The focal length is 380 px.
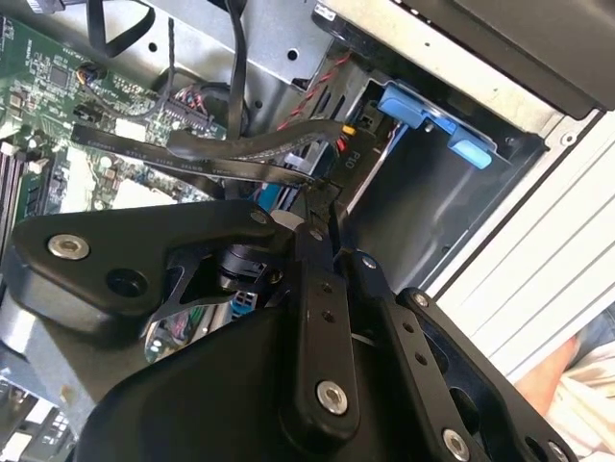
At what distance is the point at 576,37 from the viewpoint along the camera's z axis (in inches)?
4.54

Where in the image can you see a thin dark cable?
[241, 155]

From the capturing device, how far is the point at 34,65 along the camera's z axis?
0.258 metres

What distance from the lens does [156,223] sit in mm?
87

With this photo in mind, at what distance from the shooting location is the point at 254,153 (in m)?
0.128

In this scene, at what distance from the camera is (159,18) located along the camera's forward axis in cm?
25.3

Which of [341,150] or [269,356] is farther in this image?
[341,150]

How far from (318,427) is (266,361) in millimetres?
19

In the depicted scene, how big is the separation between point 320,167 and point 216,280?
7.5cm

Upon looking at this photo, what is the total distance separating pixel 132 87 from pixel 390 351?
0.859 feet

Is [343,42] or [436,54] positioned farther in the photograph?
[343,42]

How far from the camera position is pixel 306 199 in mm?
143

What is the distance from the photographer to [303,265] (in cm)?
9.7

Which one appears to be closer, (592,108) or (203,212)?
(203,212)

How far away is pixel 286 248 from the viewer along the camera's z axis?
11.3cm

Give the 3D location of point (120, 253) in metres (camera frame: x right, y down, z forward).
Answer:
(-0.036, 0.005, 0.074)

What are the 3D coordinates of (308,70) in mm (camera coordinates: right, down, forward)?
(1, -78, 186)
